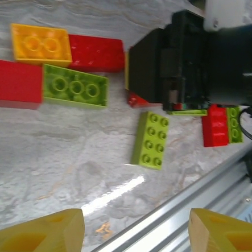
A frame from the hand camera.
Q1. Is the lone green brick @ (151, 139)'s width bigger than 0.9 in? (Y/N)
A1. Y

